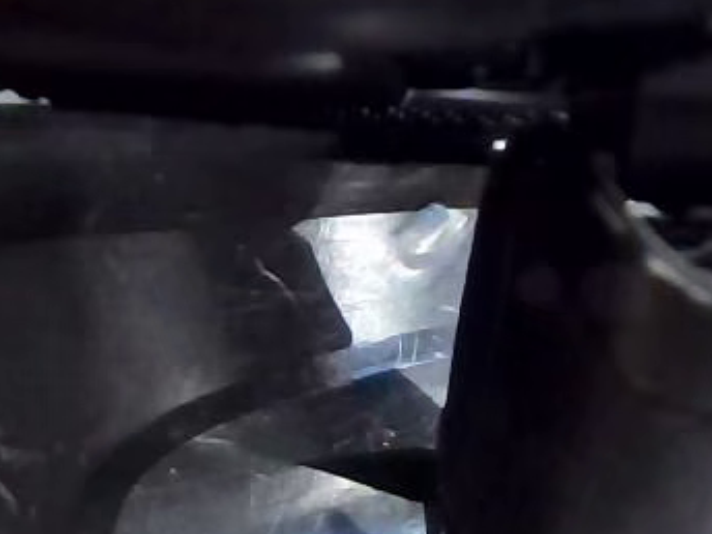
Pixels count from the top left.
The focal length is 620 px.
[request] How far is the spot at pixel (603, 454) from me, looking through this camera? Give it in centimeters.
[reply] 5.7 centimeters
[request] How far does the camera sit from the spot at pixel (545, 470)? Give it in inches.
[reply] 2.5 inches
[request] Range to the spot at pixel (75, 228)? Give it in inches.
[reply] 3.0 inches
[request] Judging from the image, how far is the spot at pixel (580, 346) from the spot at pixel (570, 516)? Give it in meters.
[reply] 0.020 meters
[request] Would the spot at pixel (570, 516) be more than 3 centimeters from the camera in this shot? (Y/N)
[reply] Y
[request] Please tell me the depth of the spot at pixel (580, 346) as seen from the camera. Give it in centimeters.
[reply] 5.5 centimeters
